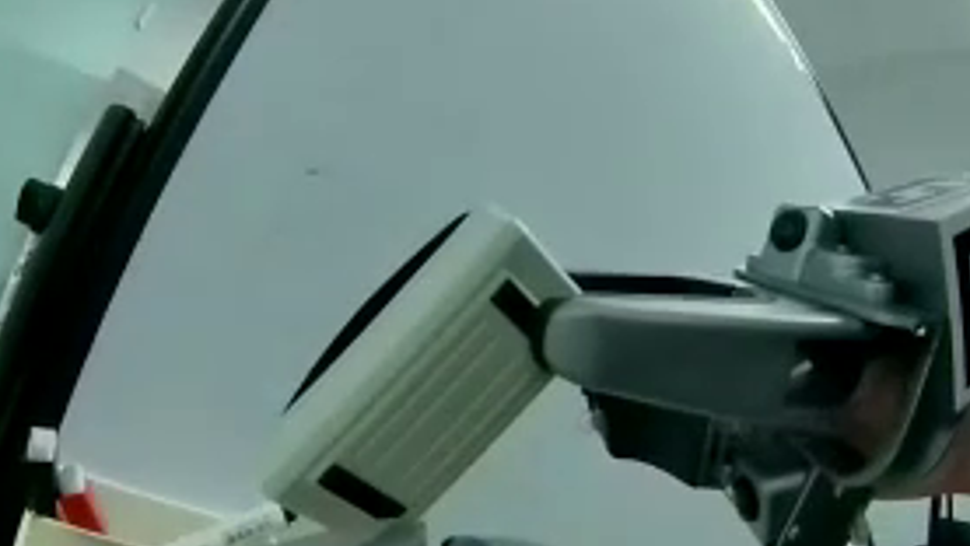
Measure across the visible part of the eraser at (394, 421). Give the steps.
True span ≈ 10.6 cm
Opposite edges: (309, 519), (542, 253)
Span in pixels = √((542 - 309)² + (519 - 253)²) = 354 px
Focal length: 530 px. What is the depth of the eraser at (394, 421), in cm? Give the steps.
Distance = focal length · true span / span in pixels = 530 · 10.6 / 354 = 15.9 cm
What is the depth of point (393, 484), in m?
0.152
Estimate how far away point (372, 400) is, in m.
0.146
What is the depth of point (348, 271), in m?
0.288
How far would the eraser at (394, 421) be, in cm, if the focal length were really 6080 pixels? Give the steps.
Distance = focal length · true span / span in pixels = 6080 · 10.6 / 354 = 182.1 cm
